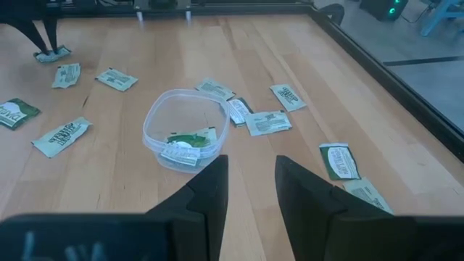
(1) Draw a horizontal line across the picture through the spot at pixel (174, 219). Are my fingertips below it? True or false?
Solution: False
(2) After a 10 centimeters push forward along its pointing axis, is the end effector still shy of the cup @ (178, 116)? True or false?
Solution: True
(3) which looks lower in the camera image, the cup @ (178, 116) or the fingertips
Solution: The fingertips
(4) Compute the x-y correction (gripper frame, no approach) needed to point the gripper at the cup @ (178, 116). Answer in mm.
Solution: Left 84 millimeters and down 40 millimeters
